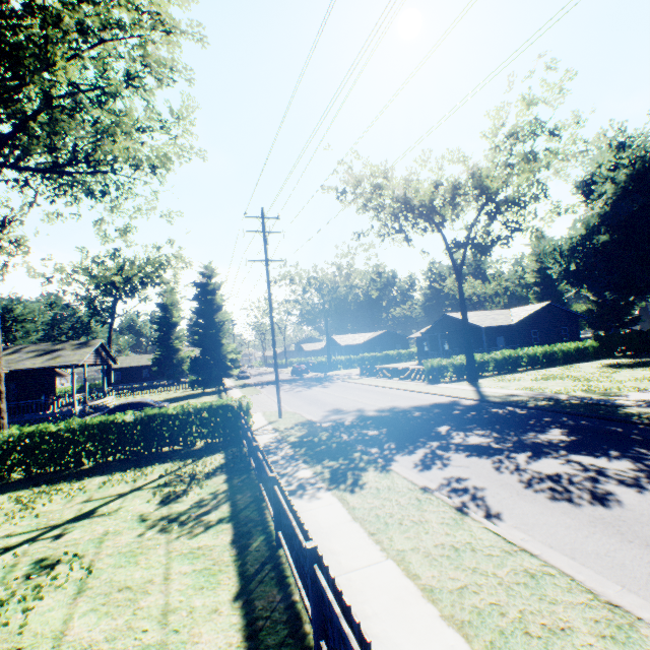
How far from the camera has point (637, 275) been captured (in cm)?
3356

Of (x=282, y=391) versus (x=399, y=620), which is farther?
(x=282, y=391)

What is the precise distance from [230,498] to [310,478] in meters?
2.11

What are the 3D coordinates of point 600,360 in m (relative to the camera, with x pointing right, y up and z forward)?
(26.88, -3.42, 31.69)

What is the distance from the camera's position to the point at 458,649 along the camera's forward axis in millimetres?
3562

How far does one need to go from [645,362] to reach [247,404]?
104 ft

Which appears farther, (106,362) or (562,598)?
(106,362)

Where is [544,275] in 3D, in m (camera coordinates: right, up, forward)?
(45.75, 10.25, 67.62)

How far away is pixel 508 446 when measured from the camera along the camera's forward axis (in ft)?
33.1

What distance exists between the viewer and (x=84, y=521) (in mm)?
7836

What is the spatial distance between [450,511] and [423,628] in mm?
2871

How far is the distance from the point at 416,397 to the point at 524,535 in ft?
50.4

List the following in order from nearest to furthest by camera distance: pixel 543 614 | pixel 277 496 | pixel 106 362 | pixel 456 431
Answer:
pixel 543 614 < pixel 277 496 < pixel 456 431 < pixel 106 362

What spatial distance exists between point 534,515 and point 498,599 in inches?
106

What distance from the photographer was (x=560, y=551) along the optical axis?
5113 millimetres

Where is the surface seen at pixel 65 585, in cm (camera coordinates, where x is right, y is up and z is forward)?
(-430, -432, 539)

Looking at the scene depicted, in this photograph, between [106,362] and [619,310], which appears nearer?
[106,362]

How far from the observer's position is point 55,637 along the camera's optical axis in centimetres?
441

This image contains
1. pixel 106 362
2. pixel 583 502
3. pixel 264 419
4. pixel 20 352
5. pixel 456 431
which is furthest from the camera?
pixel 106 362

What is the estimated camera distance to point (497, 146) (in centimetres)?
2269

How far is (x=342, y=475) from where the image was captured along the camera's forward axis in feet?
28.8

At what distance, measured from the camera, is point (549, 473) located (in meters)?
7.88

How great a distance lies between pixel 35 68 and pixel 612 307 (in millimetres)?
82389
